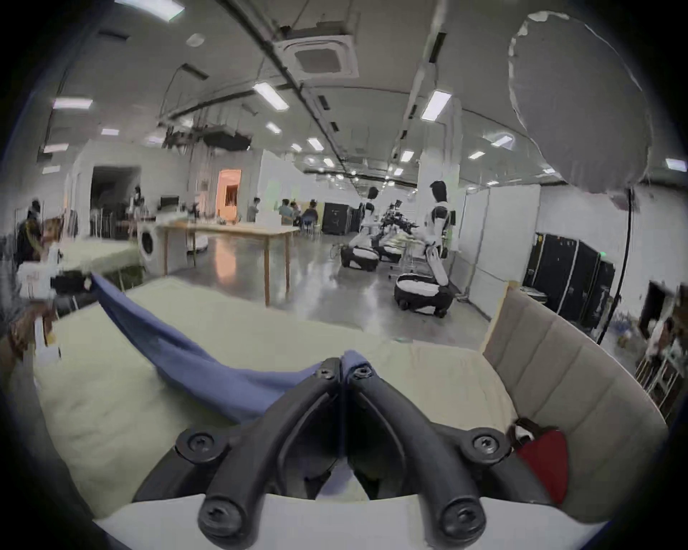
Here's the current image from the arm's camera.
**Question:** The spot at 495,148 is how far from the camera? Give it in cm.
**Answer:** 516.2cm

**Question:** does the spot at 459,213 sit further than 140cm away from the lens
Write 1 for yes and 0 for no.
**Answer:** 1

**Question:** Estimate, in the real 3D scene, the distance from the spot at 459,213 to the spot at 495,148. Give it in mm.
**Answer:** 5152mm

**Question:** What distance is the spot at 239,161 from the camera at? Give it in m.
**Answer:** 5.998m

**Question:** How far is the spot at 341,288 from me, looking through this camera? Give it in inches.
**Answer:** 108.5in

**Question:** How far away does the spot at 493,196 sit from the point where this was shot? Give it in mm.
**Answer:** 2246mm

